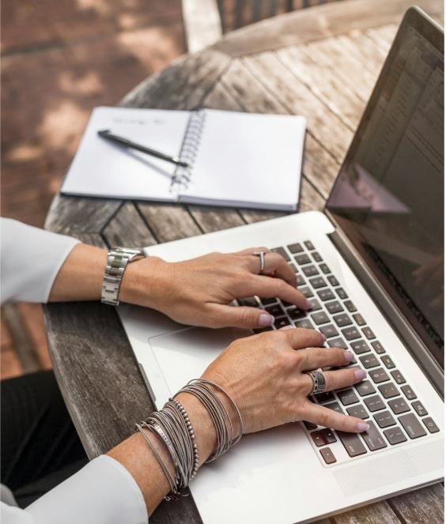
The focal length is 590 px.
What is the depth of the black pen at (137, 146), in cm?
112.9
